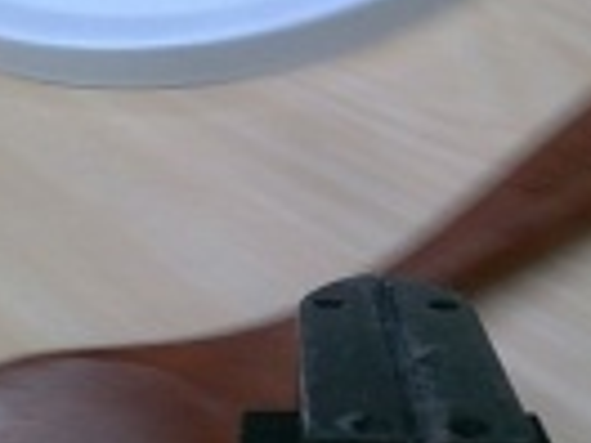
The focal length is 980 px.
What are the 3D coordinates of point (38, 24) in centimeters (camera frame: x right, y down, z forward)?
(-5.8, -4.4, 22.0)

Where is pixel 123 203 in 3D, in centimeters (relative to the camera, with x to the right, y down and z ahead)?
(-3.5, -0.3, 20.0)

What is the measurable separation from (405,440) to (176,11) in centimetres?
15.8

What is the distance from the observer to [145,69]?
8.46 inches

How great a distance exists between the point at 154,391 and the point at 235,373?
0.020 meters

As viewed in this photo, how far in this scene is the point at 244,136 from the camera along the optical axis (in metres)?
0.206

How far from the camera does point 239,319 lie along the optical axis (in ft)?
0.591

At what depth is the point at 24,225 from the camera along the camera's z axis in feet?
0.659

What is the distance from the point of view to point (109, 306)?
18.6cm

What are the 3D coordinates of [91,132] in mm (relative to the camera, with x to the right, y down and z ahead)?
(-44, -19, 213)

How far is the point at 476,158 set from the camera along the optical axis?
193 millimetres

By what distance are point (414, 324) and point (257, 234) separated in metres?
0.100

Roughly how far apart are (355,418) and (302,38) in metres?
0.144

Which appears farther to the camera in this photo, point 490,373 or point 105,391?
point 105,391

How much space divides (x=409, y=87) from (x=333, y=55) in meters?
0.020

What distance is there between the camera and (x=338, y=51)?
215 millimetres

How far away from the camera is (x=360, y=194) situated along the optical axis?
19.3 centimetres

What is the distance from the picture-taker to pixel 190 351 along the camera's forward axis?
17.2cm
